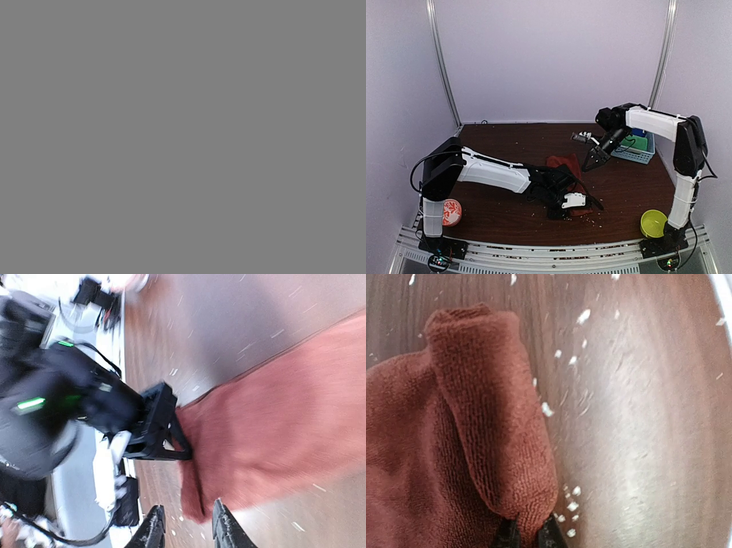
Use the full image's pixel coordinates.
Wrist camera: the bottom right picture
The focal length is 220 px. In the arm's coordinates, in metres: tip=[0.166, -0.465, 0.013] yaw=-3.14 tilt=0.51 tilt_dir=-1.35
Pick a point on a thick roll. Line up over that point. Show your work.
Thick roll: at (498, 428)
Spot straight below the gripper: (528, 517)
Offset right in the picture ≈ -0.011 m
Offset up in the picture ≈ 0.042 m
Picture right, in the arm's axes = (cos(yaw), sin(yaw)) = (cos(-3.14), sin(-3.14)) = (-1.000, -0.002)
Picture up, in the arm's axes = (-sin(yaw), cos(yaw)) = (0.002, -1.000)
Move = offset right × picture right + offset up × picture up = -0.011 × (-1.000, -0.002) + 0.042 × (0.002, -1.000) = (0.011, -0.042) m
Goal = tip + move = (0.166, -0.465) + (0.011, -0.042) = (0.177, -0.507) m
Distance to move = √(0.011² + (-0.042)²) = 0.043 m
Lined up before the move (within 0.02 m)? 0.043 ≥ 0.02, so no
